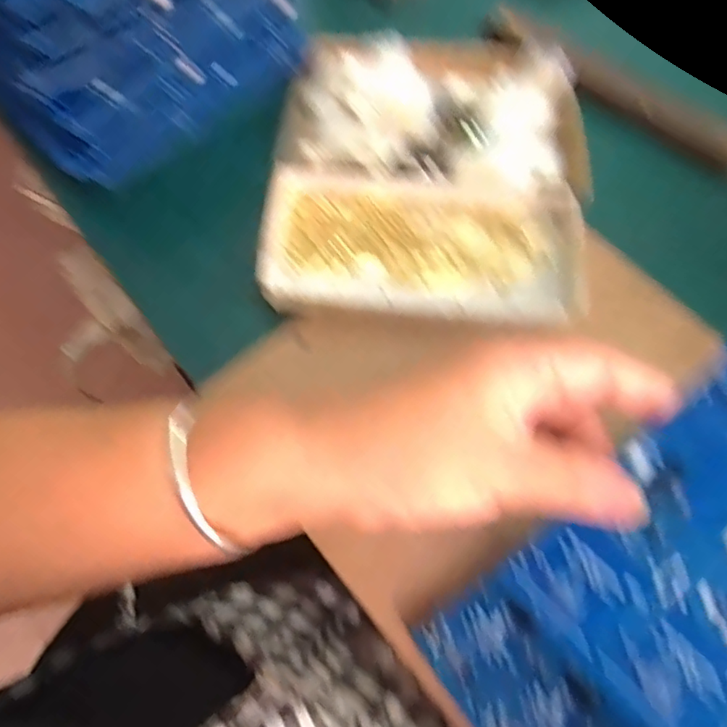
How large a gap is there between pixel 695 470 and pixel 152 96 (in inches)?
14.37

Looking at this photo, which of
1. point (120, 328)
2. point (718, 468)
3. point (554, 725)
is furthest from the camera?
point (120, 328)

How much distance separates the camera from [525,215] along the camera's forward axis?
0.366 metres

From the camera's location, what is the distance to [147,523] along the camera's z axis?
0.688 feet

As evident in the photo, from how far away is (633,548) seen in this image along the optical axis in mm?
200

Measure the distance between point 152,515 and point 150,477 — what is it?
0.047 feet

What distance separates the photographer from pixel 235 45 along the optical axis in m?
0.383

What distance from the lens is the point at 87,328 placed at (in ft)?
1.439

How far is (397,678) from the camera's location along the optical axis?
312mm

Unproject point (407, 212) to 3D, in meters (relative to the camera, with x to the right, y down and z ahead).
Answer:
(0.029, -0.098, 0.371)

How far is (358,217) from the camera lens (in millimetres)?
369

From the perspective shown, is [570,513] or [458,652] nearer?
[570,513]

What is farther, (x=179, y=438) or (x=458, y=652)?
(x=458, y=652)

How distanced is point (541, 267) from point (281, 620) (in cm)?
25.9

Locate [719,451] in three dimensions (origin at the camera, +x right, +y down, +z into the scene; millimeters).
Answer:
(125, 31, 199)

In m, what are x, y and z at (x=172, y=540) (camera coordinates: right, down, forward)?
(-0.072, 0.067, 0.216)

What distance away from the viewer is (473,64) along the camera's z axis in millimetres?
398

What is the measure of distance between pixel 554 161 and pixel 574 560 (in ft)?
0.886

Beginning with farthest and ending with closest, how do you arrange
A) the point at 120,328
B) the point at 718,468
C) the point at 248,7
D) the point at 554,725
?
1. the point at 120,328
2. the point at 248,7
3. the point at 554,725
4. the point at 718,468

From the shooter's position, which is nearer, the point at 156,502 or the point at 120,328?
the point at 156,502

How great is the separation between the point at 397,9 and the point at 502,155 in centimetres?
16.5

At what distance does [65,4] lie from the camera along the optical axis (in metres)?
0.302

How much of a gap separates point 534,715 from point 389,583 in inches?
3.39
